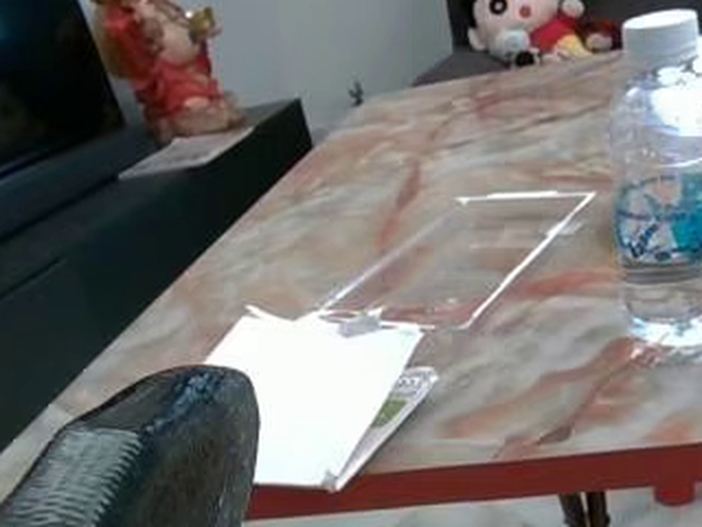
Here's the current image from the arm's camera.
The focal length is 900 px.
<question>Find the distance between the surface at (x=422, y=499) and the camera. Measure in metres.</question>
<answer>Roughly 0.358m from the viewpoint.</answer>
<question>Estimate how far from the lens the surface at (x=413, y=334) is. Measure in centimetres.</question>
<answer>It's about 41.6cm away.</answer>
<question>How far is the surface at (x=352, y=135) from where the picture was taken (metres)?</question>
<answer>I'd say 1.011m.</answer>
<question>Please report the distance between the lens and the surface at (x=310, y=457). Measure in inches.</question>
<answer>It's about 14.4in away.</answer>
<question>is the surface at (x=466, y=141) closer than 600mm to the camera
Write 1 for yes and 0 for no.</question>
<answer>0</answer>
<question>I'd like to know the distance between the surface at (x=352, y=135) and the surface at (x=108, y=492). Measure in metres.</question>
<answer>Roughly 0.956m.</answer>
